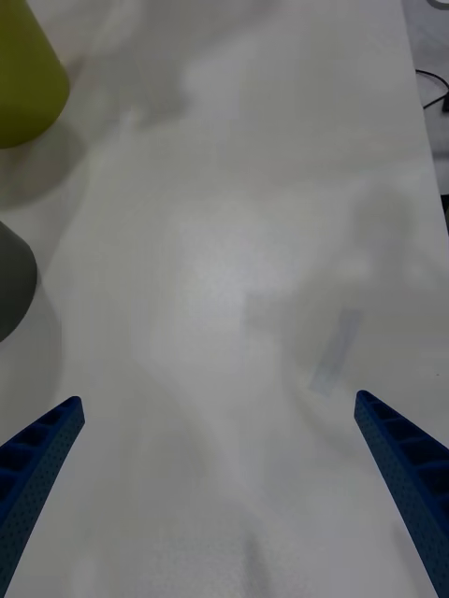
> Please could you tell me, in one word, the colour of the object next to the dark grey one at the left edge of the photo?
Green
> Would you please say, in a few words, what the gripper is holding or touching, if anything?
Nothing at all
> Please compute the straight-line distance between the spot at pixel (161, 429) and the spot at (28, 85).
Roughly 42.9 cm.
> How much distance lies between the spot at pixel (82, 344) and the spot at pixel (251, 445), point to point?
Roughly 20.1 cm.
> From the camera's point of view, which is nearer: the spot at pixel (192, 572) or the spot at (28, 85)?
The spot at pixel (192, 572).
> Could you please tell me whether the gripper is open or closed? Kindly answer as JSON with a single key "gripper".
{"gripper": "open"}
